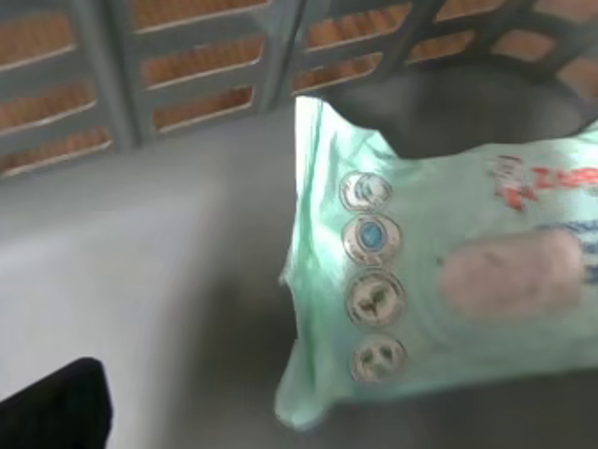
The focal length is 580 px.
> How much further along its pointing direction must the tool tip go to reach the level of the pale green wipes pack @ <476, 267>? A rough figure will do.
0.05 metres or so.
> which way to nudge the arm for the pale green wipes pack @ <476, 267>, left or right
Right for the pale green wipes pack @ <476, 267>.
